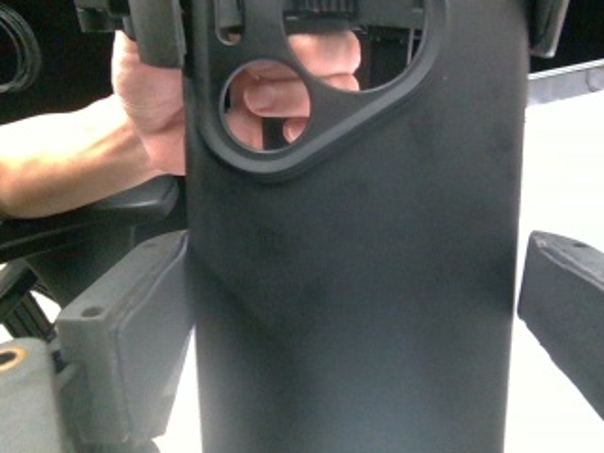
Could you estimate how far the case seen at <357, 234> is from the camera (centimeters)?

That's 8.1 centimeters.

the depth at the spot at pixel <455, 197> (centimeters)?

It's 8.0 centimeters away.

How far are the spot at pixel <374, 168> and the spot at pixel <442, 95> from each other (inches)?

Roughly 0.8 inches in a straight line.

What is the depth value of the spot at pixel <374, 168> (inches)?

Roughly 3.1 inches.

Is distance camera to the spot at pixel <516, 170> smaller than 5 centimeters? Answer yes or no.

No.

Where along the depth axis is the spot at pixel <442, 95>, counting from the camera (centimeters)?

It's roughly 7.7 centimeters from the lens.

